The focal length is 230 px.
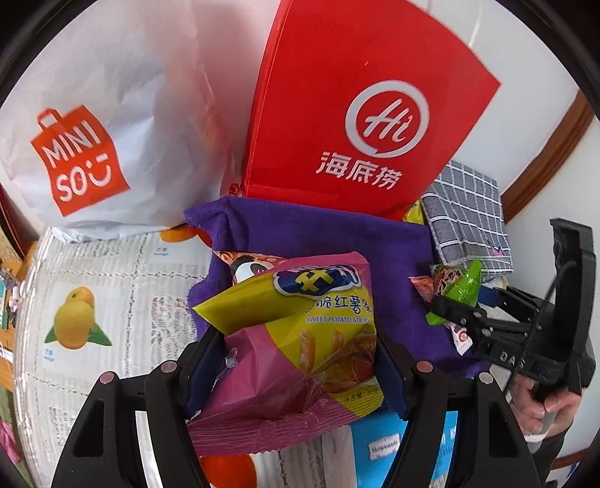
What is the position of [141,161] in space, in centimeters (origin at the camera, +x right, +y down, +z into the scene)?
(-11.2, -7.2, 12.8)

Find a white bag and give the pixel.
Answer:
(113, 124)

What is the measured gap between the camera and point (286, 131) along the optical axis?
0.568ft

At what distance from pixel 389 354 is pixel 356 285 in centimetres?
3.3

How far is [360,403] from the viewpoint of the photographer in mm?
96

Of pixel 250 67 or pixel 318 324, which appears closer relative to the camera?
pixel 318 324

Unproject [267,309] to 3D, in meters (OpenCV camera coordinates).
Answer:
(-0.011, 0.019, 0.090)

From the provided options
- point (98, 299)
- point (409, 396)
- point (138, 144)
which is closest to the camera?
point (409, 396)

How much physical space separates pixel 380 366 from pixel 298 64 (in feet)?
0.627

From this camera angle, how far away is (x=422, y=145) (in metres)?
0.190

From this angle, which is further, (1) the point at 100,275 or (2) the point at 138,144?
(1) the point at 100,275

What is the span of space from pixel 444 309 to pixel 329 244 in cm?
14.5

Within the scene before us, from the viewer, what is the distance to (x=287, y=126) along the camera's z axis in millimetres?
168

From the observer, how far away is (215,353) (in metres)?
0.089

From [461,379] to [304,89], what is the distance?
0.200m

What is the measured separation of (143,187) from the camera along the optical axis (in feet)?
0.486

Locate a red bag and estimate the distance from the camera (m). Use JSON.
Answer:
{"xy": [360, 98], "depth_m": 0.147}

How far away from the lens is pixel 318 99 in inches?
5.83

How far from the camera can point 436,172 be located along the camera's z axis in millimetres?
228

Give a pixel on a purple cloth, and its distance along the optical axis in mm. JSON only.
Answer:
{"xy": [330, 240], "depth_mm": 263}
